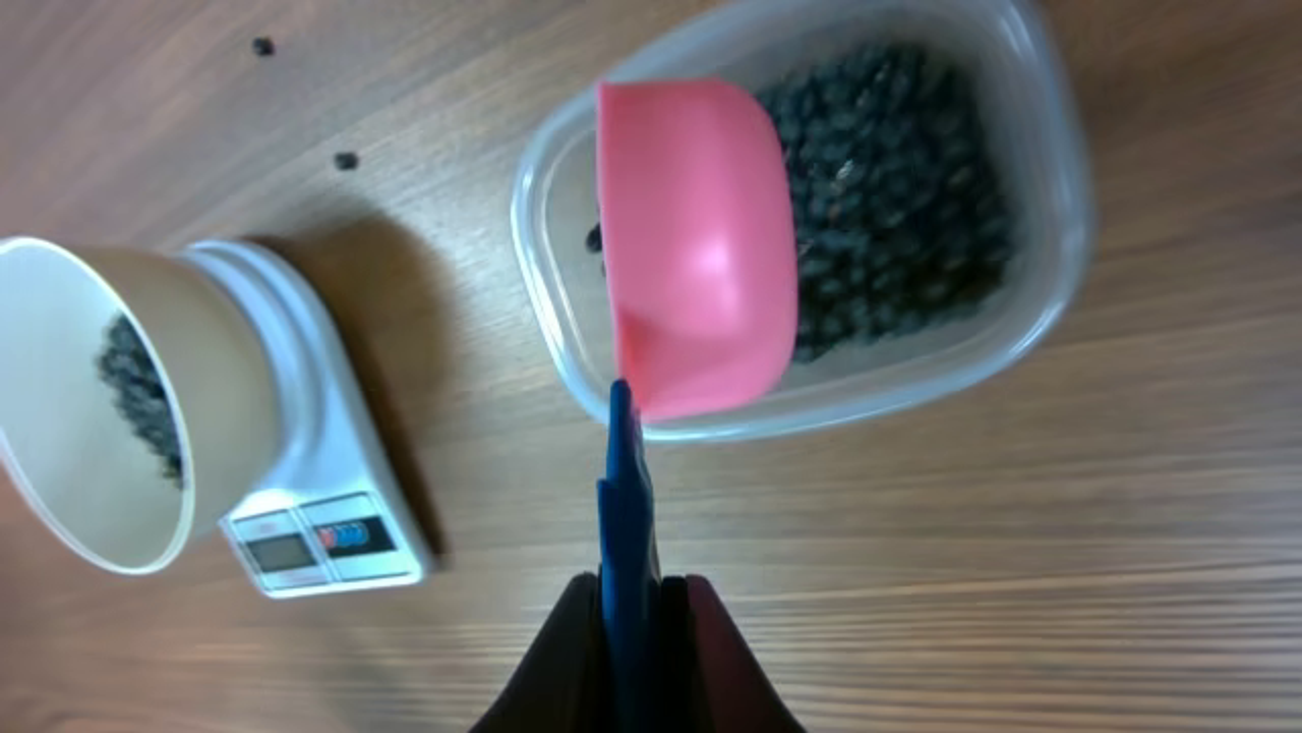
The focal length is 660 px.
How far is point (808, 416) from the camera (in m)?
0.198
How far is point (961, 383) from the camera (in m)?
0.180
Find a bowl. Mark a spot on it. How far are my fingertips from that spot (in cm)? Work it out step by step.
Where the fingertips would meet: pixel (642, 607), depth ~ 9.5 cm
Bowl: pixel (119, 512), depth ~ 36.3 cm
Forward = object depth - fingertip depth = 36.3 - 9.5 = 26.8 cm
Right of the fingertips ~ -29.2 cm
Down from the fingertips ~ 4.7 cm
Straight-line distance = sqrt(forward**2 + right**2 + down**2) = sqrt(26.8**2 + (-29.2)**2 + 4.7**2) = 39.9 cm
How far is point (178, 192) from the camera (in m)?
0.398
